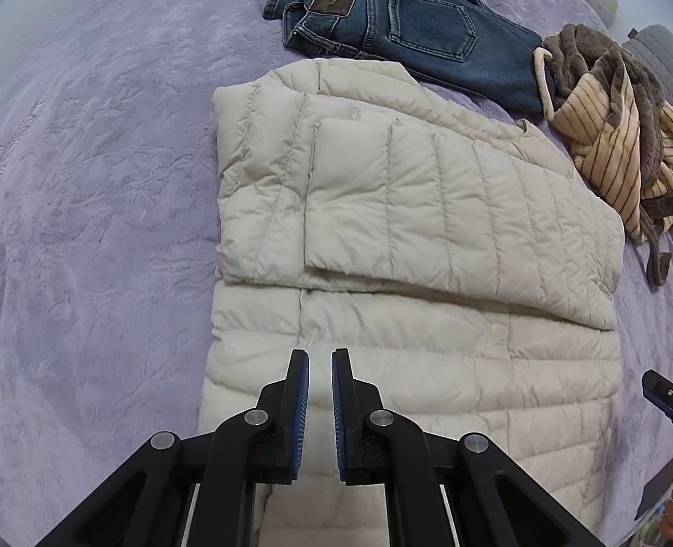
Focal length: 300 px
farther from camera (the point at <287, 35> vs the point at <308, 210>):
point at <287, 35>
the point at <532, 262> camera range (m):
0.206
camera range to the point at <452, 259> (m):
0.199
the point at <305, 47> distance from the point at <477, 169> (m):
0.250
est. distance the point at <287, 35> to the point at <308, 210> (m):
0.291
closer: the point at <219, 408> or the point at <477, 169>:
point at <219, 408>
